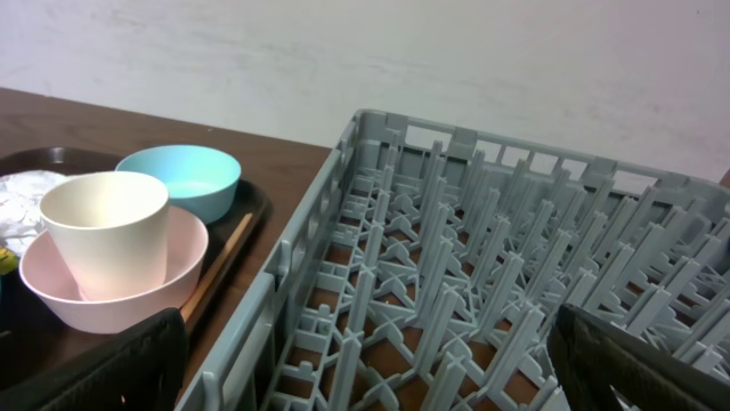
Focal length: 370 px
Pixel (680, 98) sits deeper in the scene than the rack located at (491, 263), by 18.1 cm.
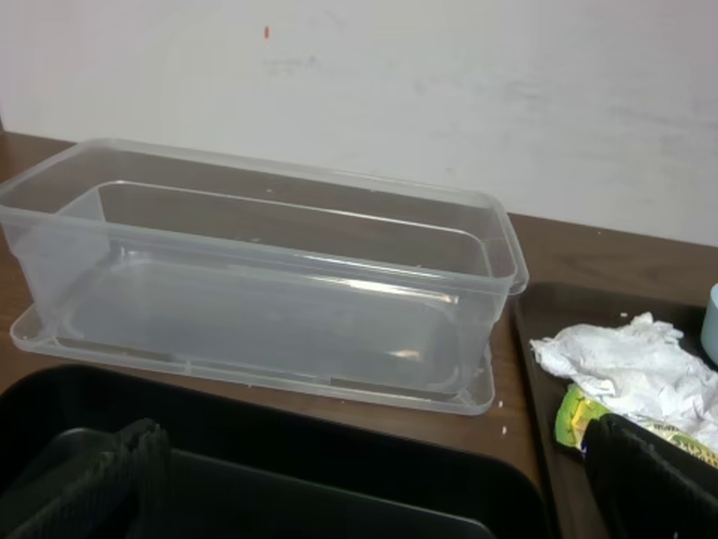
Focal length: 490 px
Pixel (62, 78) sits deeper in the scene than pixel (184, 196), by 19.7 cm.
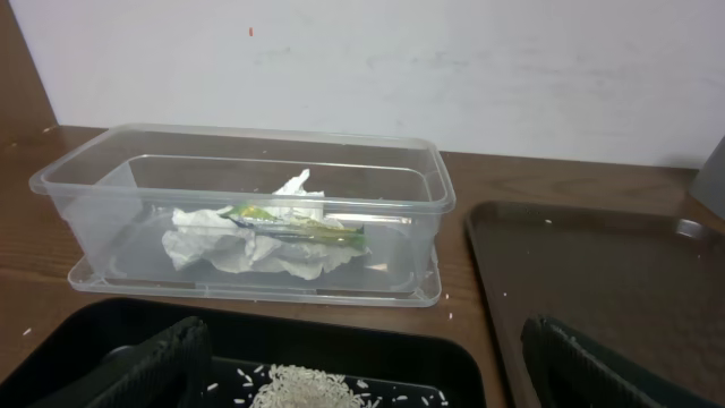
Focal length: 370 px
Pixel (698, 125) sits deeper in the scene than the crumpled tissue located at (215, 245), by 28.0 cm.
